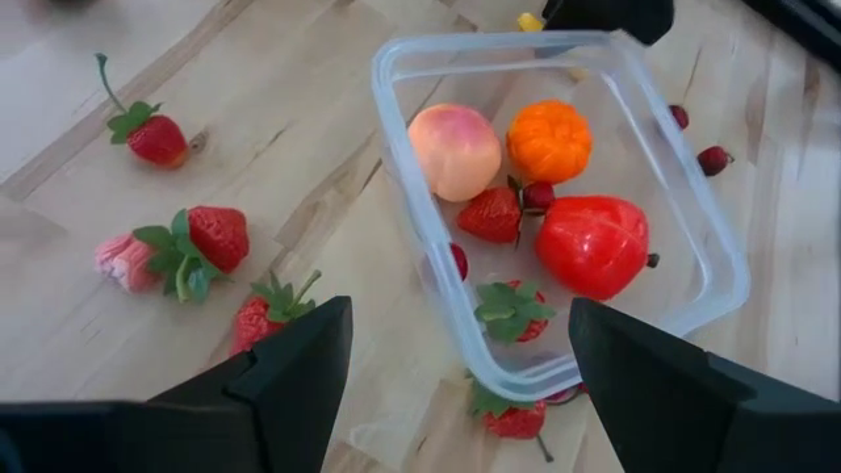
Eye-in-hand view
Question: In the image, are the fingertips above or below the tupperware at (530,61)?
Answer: below

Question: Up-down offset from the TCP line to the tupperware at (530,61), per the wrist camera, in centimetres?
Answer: 6.9 cm up

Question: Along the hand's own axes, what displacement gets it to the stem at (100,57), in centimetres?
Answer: 17.9 cm left / 7.1 cm up / 14.1 cm forward

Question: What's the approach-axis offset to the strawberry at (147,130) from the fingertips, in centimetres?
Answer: ~10.8 cm

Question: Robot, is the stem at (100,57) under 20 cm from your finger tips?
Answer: no

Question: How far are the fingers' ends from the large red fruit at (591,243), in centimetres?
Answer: ~13.9 cm

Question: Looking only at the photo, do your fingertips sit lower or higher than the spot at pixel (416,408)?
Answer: higher

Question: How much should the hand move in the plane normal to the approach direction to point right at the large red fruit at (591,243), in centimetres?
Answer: 7.7 cm right / 2.2 cm down

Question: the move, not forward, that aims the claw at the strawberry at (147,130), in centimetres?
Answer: 14.1 cm left / 3.6 cm up

